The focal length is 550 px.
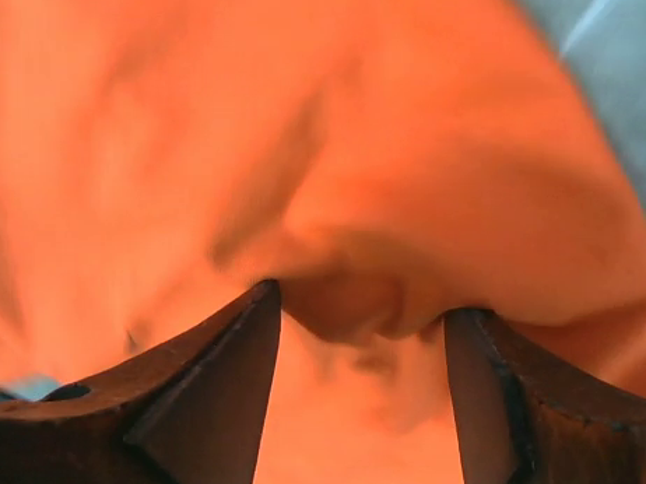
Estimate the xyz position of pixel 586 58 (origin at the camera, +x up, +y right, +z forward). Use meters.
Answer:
(0.037, 0.052, 0.103)

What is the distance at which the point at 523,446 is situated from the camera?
0.065m

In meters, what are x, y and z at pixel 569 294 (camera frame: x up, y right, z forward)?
(-0.012, 0.055, 0.117)

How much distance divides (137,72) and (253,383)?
0.080 meters

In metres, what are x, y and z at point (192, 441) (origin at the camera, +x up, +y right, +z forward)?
(-0.030, -0.019, 0.085)

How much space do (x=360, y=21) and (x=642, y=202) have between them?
72 millimetres

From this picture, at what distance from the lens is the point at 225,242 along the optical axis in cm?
14.9

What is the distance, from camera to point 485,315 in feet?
0.373

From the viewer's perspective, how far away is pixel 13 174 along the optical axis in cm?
17.1

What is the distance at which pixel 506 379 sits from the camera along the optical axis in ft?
0.263

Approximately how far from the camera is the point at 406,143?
0.386 ft

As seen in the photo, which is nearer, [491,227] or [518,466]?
[518,466]

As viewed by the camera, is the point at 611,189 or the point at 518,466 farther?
the point at 611,189

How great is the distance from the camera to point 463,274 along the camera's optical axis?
0.407ft

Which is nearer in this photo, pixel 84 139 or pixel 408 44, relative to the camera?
pixel 408 44

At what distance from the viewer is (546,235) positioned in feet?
0.376

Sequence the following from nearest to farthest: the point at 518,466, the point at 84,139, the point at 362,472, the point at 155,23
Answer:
the point at 518,466
the point at 155,23
the point at 84,139
the point at 362,472

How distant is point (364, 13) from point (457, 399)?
86mm

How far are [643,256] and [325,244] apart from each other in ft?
0.237

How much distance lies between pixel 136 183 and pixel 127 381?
0.078 metres

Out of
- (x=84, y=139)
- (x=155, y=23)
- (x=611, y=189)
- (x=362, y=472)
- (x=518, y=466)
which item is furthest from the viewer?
(x=362, y=472)

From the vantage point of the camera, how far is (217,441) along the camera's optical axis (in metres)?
0.097
